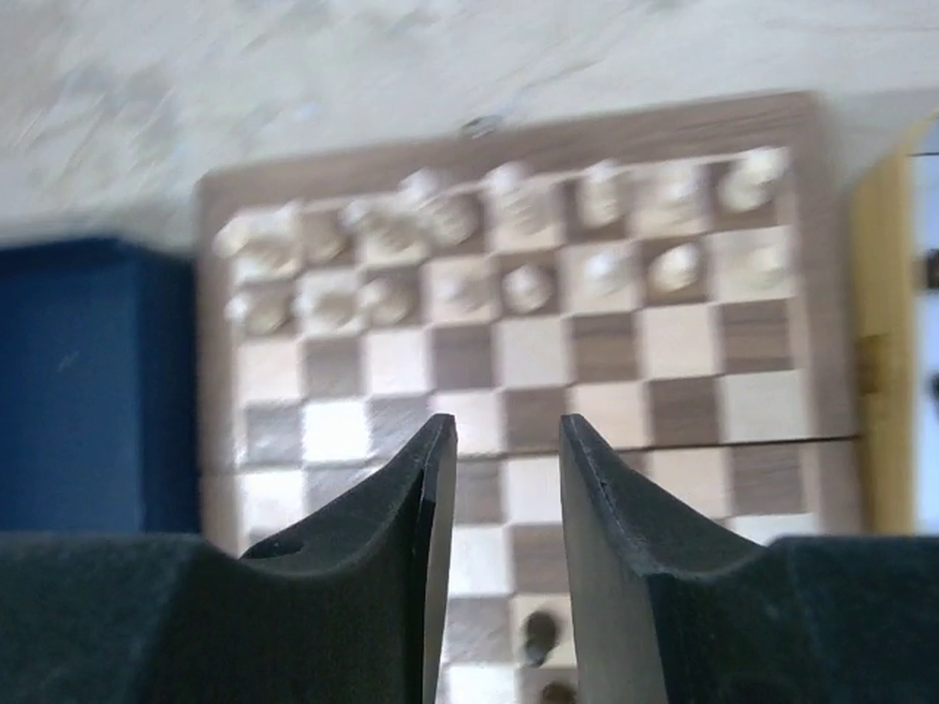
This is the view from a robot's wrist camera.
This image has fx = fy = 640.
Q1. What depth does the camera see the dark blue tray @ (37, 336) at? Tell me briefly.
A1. Around 34.7 cm.

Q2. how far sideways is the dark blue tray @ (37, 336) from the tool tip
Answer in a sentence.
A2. It comes to 26.0 cm left.

